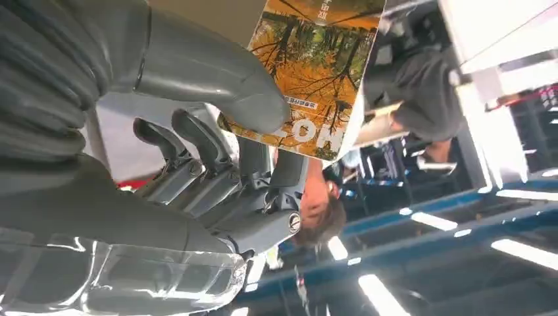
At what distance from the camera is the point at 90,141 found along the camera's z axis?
1.916 metres

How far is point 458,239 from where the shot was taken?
3768 millimetres
